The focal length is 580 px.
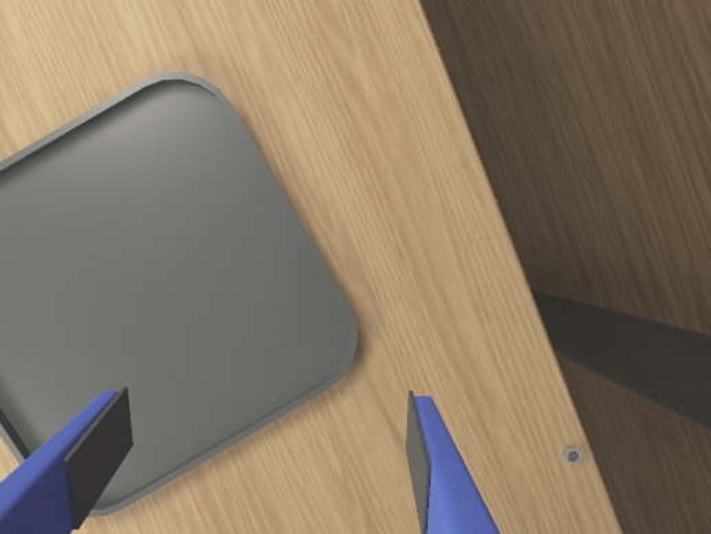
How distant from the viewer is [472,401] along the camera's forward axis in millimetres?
354

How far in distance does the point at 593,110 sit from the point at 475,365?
548 mm

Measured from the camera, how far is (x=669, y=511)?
1.045m

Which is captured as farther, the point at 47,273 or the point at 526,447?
the point at 526,447

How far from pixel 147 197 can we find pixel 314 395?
0.149 m

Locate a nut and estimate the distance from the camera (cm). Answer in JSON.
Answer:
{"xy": [575, 457], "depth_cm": 35.8}

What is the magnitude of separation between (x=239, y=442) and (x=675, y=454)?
84.9cm

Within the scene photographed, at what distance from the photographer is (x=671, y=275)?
74.5 cm

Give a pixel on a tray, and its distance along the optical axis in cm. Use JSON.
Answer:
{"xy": [132, 284], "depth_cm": 33.2}

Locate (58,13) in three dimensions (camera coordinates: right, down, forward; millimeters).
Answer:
(-167, -143, 324)

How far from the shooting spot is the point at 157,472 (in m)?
0.339

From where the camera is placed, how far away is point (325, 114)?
1.108 ft

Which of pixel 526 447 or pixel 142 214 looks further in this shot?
pixel 526 447

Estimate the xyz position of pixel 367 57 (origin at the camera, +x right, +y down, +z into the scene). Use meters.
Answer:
(0.007, -0.121, 0.338)

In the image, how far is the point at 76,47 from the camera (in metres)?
0.326

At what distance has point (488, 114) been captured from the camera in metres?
1.128

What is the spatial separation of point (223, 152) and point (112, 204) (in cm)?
7.1

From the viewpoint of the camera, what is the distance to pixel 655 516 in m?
1.119
